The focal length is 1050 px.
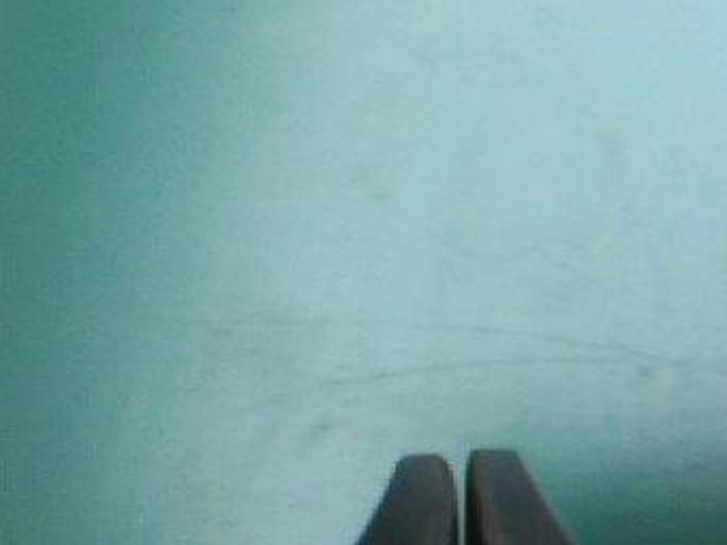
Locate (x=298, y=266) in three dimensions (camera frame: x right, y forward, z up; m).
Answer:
(-0.020, 0.336, 0.002)

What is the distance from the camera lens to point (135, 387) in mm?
316

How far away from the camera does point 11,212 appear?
319 millimetres

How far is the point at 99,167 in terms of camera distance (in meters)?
0.328

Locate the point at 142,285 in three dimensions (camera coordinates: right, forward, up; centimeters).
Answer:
(-6.6, 32.3, -0.4)

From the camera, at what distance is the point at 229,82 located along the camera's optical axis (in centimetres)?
34.6

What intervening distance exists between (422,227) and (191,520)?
0.116 meters

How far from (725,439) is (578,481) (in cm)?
5.7

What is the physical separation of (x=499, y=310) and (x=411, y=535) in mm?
254

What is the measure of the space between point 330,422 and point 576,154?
5.07 inches

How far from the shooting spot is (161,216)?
329 mm

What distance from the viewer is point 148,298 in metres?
0.322

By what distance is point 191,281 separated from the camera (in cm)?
32.6

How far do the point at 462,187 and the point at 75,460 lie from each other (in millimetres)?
148

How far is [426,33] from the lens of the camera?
14.49 inches

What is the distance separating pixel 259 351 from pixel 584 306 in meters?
0.110

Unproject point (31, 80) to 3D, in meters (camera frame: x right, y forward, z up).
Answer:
(-0.100, 0.331, 0.059)

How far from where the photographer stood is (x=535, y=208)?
35.9cm
